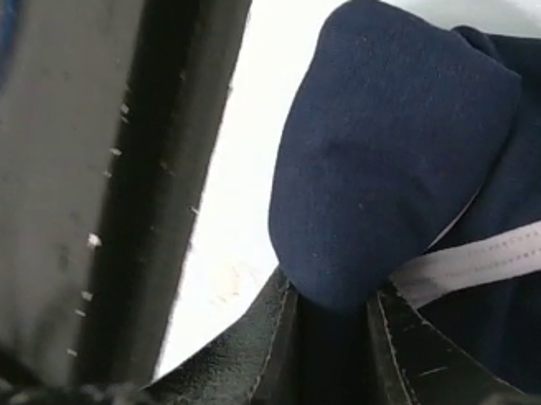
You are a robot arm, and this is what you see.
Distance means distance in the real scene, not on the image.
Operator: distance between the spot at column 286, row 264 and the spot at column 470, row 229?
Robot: Best guess: 0.037m.
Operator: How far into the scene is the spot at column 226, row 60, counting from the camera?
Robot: 0.199m.
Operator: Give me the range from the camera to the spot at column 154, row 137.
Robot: 0.215m from the camera.
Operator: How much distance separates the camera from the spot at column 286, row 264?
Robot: 0.121m from the camera.
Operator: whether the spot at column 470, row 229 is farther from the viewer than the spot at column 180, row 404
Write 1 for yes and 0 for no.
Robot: 1
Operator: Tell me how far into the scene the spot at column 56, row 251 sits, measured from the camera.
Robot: Maybe 0.230m.
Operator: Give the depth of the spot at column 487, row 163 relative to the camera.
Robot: About 0.120m.
